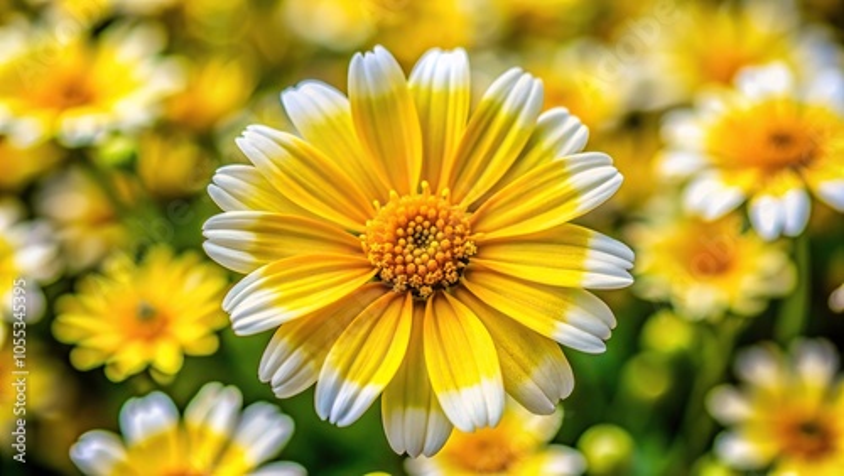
<question>What's the depth to the striped petal at [546, 309] in inches? Digits only.</question>
<answer>6</answer>
<question>checking depth order, the yellow disc floret at [419, 242] or the green stem at [797, 297] nearer the camera?</question>
<answer>yellow disc floret</answer>
<question>Test: the daisy-like flower at [417, 247] width greater than 3 inches?</question>
<answer>nope</answer>
<question>distance camera the daisy-like flower at [417, 247]
[inches] Digits only.</question>
<answer>7</answer>
<question>Guess how far the flower petal at [270, 238] is from the lens. [inches] Digits only.</question>
<answer>6</answer>
